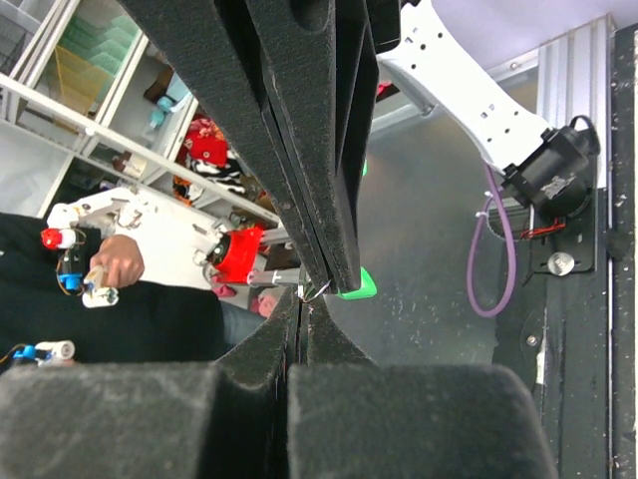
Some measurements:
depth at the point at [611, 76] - 53.4 cm
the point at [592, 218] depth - 47.2 cm
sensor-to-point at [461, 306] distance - 56.8 cm
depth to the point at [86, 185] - 213.5 cm
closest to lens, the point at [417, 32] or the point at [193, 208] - the point at [417, 32]
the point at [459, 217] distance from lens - 63.1 cm
